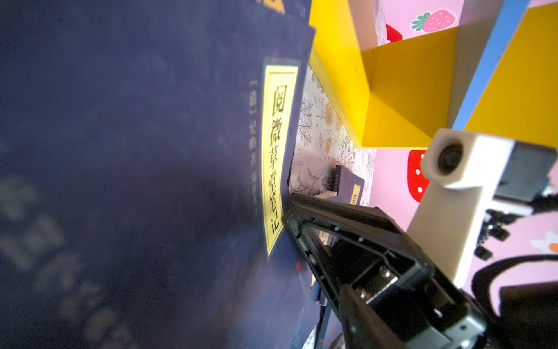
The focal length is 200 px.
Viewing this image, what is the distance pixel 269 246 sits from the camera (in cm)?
15.0

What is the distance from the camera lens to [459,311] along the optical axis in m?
0.10

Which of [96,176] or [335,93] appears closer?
[96,176]

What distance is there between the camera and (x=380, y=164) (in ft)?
2.10

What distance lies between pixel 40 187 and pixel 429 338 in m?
0.18

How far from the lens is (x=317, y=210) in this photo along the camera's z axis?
13.4cm

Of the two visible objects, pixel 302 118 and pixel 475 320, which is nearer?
pixel 475 320

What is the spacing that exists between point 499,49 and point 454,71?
0.18 metres

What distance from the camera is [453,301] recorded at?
0.11 meters

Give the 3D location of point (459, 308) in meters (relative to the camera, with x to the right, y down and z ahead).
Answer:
(0.099, 0.061, 0.101)

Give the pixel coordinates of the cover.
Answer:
(181, 151)

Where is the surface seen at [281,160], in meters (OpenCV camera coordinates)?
(0.007, -0.015, 0.139)

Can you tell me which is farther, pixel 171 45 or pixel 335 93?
pixel 335 93

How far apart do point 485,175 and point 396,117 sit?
283 mm

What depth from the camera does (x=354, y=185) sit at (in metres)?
0.34

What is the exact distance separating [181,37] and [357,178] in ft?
1.10

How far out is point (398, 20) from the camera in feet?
1.75

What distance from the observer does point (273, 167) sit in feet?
0.44
